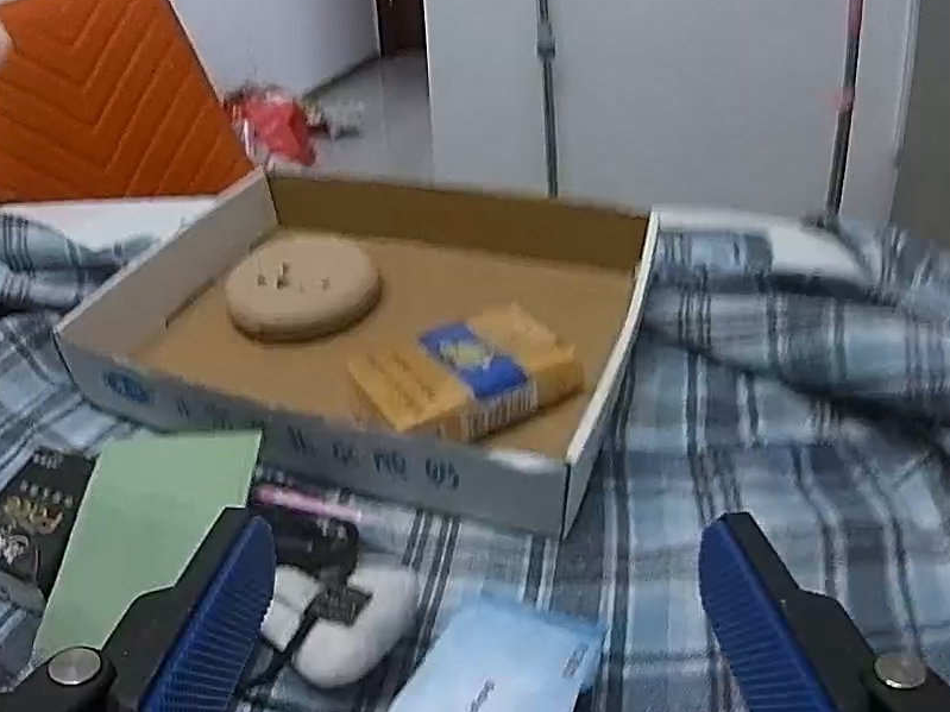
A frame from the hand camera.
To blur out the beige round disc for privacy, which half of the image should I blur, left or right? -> left
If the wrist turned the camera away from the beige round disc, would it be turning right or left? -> right
